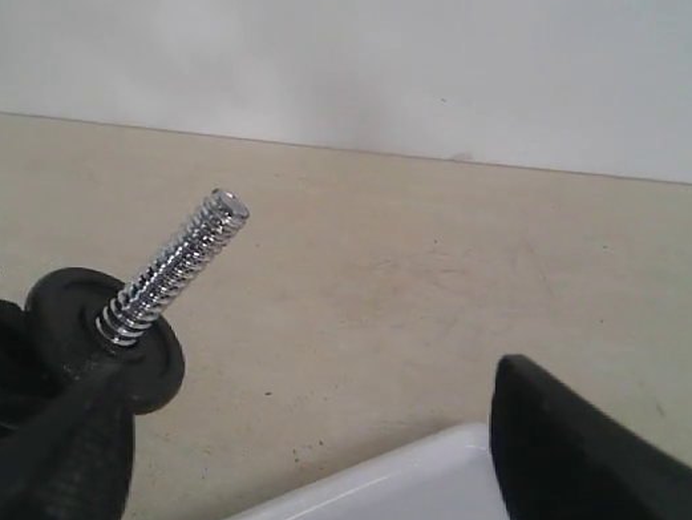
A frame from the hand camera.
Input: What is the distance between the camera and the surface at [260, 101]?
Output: 674 millimeters
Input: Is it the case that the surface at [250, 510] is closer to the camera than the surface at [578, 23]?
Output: Yep
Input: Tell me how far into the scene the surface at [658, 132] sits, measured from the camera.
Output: 547 millimeters
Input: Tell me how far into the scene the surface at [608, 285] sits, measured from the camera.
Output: 509 millimeters
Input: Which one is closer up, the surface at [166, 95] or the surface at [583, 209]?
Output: The surface at [583, 209]
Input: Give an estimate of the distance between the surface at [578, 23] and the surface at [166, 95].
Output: 431 millimeters
